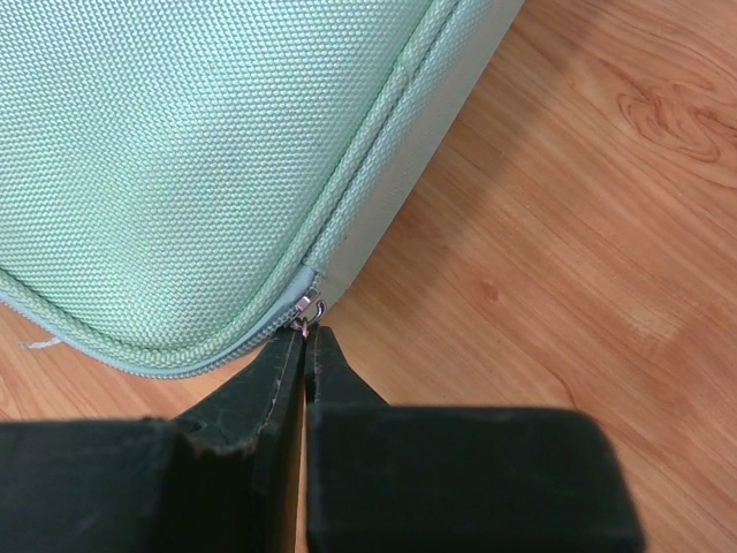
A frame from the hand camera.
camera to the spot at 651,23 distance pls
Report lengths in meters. around 0.216 m
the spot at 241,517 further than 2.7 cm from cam yep
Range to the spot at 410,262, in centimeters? around 21.4 cm
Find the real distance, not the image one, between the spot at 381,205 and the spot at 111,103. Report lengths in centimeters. around 7.8 cm
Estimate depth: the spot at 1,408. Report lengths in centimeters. around 21.8 cm
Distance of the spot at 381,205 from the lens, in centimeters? around 13.9 cm
